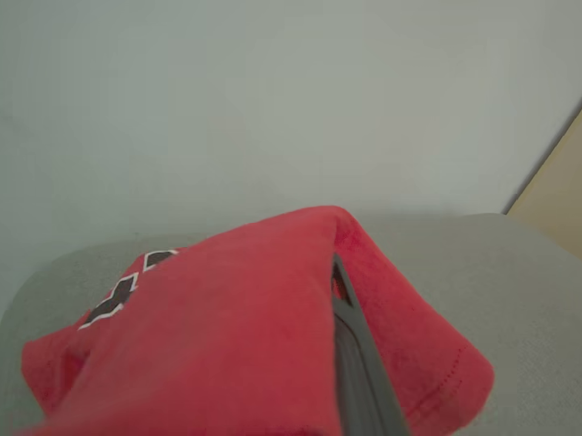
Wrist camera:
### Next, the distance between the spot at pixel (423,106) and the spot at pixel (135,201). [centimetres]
About 52.7 cm apart.

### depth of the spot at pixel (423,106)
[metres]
The depth is 0.558 m.

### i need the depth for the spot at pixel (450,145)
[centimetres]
65.1 cm, roughly.

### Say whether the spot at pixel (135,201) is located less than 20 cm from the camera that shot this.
no

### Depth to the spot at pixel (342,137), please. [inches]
Estimated at 21.0 in.

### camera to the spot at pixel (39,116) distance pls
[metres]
Depth: 0.366 m.

